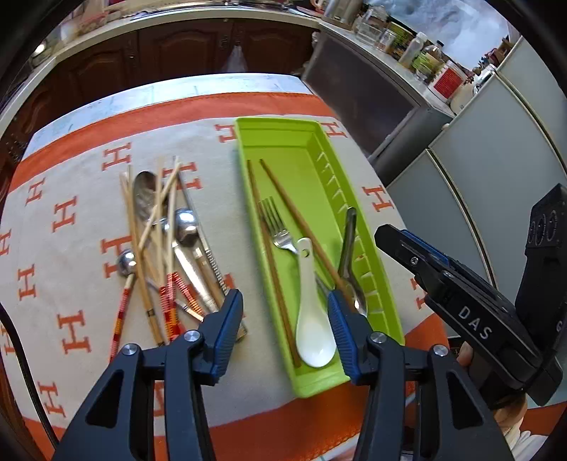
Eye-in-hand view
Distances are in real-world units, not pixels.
Q: distance between pixel (288, 67) and pixel (235, 261)?
Answer:
~101.3 cm
what depth is pixel (108, 332) at
Answer:
That's 15.1 cm.
Pixel (259, 313) or pixel (288, 67), which one's closer?
Answer:
Going with pixel (259, 313).
Of pixel (235, 261) and pixel (151, 80), which has the smaller depth?
Answer:
That's pixel (235, 261).
Tell me the distance from the viewpoint to pixel (399, 243).
Answer:
About 13.4 cm from the camera.
